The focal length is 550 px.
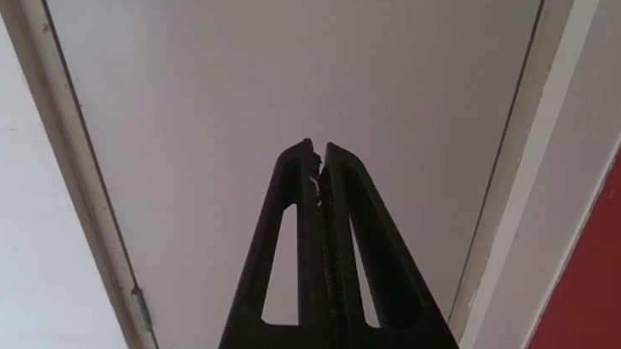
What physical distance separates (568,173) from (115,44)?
1.767 ft

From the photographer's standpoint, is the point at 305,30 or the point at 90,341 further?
the point at 90,341

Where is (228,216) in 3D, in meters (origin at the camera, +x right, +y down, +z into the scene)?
(-0.110, 0.055, 0.720)

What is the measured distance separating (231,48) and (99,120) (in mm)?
175

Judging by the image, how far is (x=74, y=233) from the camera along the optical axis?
675mm

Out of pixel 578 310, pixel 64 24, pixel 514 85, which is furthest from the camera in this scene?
pixel 578 310

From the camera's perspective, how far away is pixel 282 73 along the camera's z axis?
1.946 ft

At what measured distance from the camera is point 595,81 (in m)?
0.597

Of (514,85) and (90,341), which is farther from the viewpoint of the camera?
(90,341)

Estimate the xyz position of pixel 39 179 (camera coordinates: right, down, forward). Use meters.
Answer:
(-0.315, 0.005, 0.614)

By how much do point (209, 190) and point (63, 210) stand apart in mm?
180

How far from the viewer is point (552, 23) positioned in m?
0.591

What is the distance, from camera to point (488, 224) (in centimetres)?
77.3

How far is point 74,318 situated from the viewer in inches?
31.02

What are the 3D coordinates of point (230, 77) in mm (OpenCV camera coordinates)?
(-87, -105, 589)

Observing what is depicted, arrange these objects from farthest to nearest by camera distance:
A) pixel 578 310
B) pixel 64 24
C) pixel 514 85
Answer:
1. pixel 578 310
2. pixel 514 85
3. pixel 64 24

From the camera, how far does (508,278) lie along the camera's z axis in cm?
79.9

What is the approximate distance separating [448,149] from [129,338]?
56.1 cm

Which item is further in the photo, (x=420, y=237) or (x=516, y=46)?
(x=420, y=237)

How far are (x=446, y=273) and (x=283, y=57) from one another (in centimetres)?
44.0

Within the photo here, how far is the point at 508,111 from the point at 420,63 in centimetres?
13.2

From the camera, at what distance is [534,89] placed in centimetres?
64.1

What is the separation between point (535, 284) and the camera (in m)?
0.808
